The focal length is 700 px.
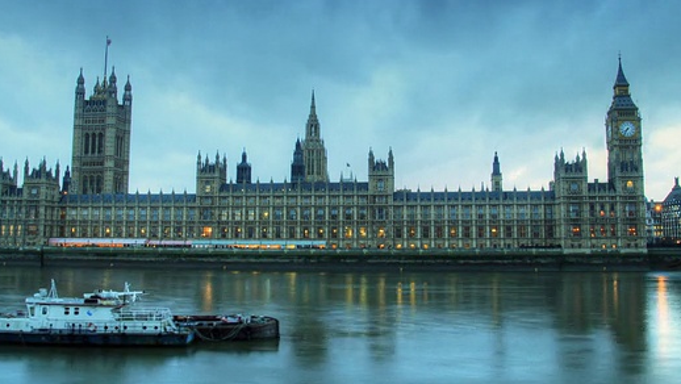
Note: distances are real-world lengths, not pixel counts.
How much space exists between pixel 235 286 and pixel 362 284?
47.4 feet

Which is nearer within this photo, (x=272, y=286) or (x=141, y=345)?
(x=141, y=345)

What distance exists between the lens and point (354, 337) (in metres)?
40.2

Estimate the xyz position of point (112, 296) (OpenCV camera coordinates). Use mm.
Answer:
(-12286, 5631, 37514)

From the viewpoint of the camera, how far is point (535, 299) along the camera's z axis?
61.6 meters

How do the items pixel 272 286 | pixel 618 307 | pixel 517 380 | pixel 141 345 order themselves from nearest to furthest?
pixel 517 380 → pixel 141 345 → pixel 618 307 → pixel 272 286

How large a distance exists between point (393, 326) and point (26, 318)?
21.4 meters

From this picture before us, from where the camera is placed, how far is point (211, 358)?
3384cm

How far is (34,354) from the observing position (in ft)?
113

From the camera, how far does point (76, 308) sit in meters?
36.7

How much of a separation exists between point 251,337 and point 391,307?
19313 millimetres

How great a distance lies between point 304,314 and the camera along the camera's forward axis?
4936 cm

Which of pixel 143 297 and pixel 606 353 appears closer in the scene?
pixel 606 353

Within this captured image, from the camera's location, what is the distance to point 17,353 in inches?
1362

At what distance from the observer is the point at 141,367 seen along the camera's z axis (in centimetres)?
3182

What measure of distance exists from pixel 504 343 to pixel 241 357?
14503 mm

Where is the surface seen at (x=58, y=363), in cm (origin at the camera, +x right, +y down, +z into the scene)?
(-1313, 799, 3244)

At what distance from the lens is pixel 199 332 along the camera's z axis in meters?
37.7

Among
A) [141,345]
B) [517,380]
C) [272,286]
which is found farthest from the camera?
[272,286]

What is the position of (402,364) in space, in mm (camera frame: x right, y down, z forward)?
(2939, 8149, 33037)

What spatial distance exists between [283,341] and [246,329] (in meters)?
2.13

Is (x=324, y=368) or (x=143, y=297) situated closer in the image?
(x=324, y=368)

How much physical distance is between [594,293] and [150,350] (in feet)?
152
